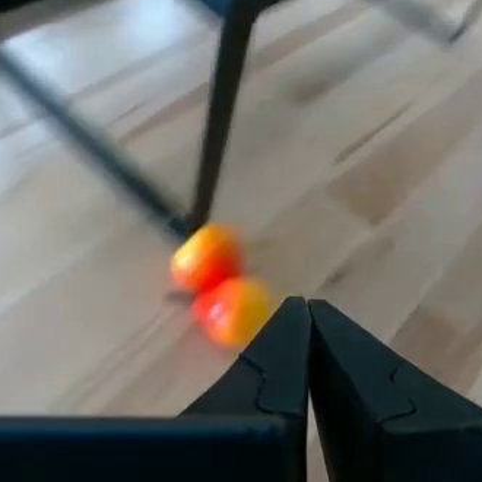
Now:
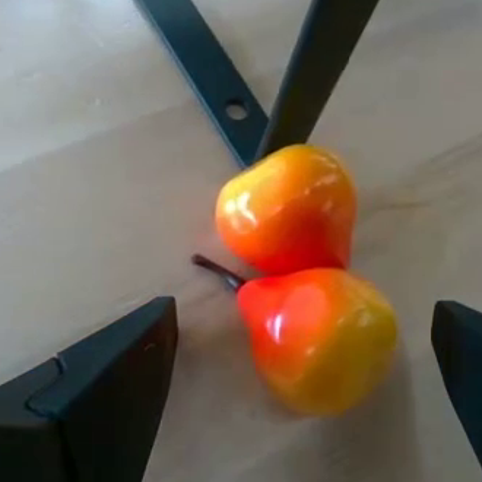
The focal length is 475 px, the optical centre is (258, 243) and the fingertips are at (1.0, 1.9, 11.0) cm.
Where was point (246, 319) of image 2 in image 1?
[199, 315]
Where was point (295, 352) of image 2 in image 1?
[225, 320]
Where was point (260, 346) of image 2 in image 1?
[209, 325]
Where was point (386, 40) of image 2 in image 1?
[240, 152]
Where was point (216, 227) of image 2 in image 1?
[173, 275]
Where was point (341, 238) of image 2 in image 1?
[235, 265]
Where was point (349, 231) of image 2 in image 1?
[240, 262]
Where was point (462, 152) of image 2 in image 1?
[290, 208]
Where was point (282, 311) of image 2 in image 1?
[215, 304]
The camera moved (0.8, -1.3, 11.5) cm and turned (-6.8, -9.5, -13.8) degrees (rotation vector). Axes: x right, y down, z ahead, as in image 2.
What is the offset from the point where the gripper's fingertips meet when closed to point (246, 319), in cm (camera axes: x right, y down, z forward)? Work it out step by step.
In image 1: (199, 315)
Lens distortion: small
Without the rotation = (199, 315) rotated by (6.8, 9.5, 13.8) degrees = (269, 252)
Parallax in y = 252 - 319 = -67 px
Pixels from centre = 252 - 243 = 9 px
Depth = (focal length * move down - pixels from centre * move ahead) / parallax = (475 * (-1.3) - 9 * 11.5) / (-67) = (-617.5 - 103.5) / (-67) = -721 / (-67) = 10.8 cm
Right of the camera = (x - centre x) * depth / focal length = (246 - 258) * 10.8 / 475 = -0.3 cm
Down from the camera = (y - centre y) * depth / focal length = (319 - 243) * 10.8 / 475 = 1.7 cm
Offset = (right, down, depth) - fingertips = (-0.3, 1.7, 10.8) - (1.0, 1.9, 11.0) = (-1.3, -0.2, -0.2) cm
Between the fingers? yes
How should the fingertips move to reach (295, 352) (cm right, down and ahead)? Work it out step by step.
In image 1: (225, 320)
Lens distortion: small
Without the rotation = (225, 320) rotated by (6.8, 9.5, 13.8) degrees = (293, 263)
Parallax in y = 263 - 352 = -89 px
Pixels from centre = 263 - 243 = 20 px
Depth = (focal length * move down - pixels from centre * move ahead) / parallax = (475 * (-1.3) - 20 * 11.5) / (-89) = (-617.5 - 230) / (-89) = -847.5 / (-89) = 9.5 cm
Right of the camera = (x - centre x) * depth / focal length = (295 - 258) * 9.5 / 475 = 0.7 cm
Down from the camera = (y - centre y) * depth / focal length = (352 - 243) * 9.5 / 475 = 2.2 cm
Offset = (right, down, depth) - fingertips = (0.7, 2.2, 9.5) - (1.0, 1.9, 11.0) = (-0.3, 0.3, -1.5) cm
Between the fingers? yes
